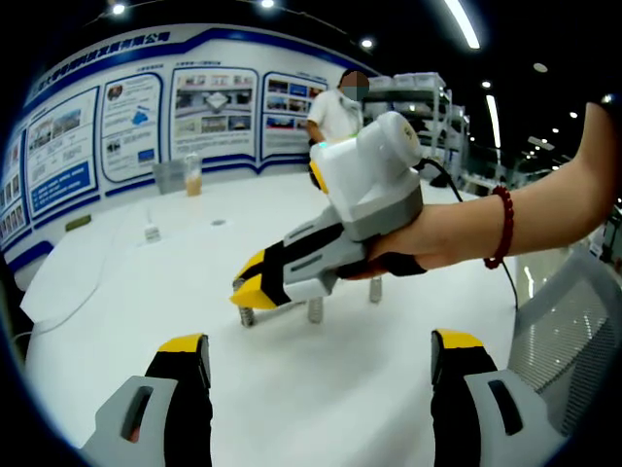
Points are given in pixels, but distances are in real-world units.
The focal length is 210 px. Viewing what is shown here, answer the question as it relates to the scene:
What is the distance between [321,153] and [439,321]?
0.24 meters

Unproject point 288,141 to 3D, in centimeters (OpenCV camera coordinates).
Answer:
(-34.2, -118.4, 231.5)

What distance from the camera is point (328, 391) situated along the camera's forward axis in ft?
0.47

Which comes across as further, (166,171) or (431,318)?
(166,171)

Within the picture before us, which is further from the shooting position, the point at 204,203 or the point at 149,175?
the point at 149,175

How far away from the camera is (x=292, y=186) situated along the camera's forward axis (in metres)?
0.88

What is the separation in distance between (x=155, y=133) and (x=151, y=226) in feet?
5.90

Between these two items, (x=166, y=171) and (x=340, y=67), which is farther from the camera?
(x=340, y=67)

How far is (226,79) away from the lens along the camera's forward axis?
1.51m

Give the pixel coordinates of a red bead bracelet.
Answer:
[507,226]

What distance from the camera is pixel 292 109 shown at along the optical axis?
2.15m

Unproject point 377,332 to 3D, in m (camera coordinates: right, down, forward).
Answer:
(0.068, 0.104, 0.205)

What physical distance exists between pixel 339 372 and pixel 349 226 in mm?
134

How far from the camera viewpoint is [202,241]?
0.38 m

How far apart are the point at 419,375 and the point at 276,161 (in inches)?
98.21

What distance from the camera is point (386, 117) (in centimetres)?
9.9

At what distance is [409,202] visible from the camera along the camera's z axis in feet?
0.41

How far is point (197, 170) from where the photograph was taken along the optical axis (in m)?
0.71
